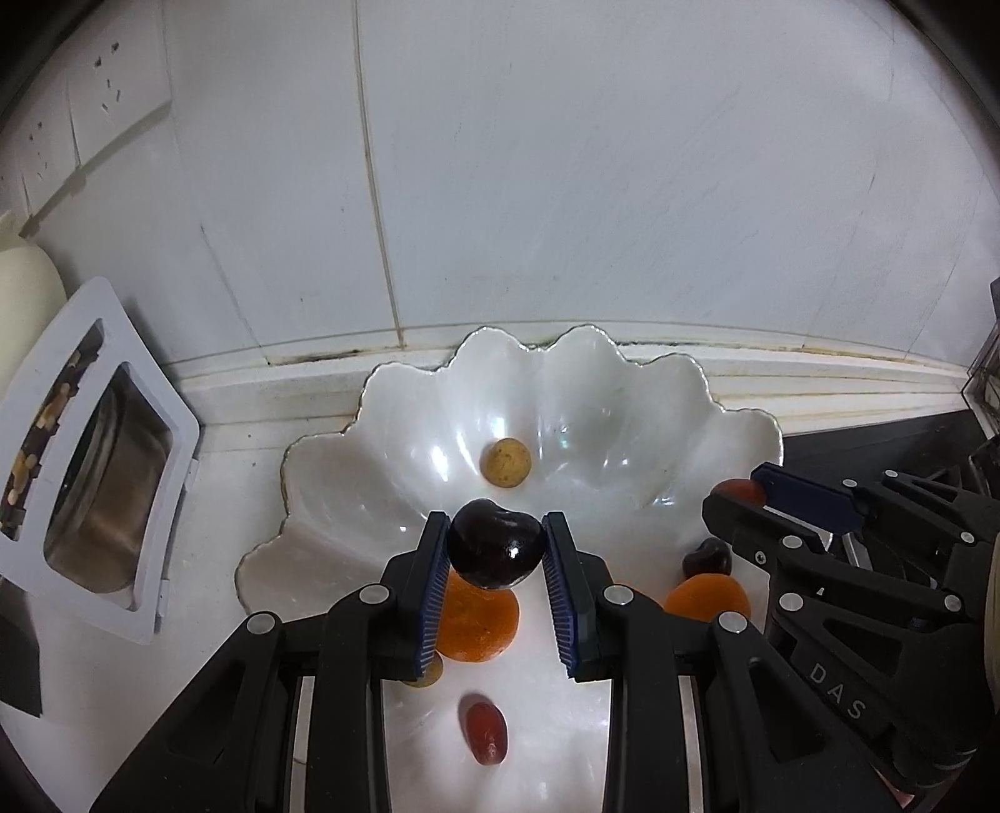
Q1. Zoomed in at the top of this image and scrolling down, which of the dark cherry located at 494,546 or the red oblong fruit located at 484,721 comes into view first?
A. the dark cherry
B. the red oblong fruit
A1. A.

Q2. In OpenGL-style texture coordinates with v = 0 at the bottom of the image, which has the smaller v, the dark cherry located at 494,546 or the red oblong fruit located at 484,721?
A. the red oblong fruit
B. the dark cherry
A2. A.

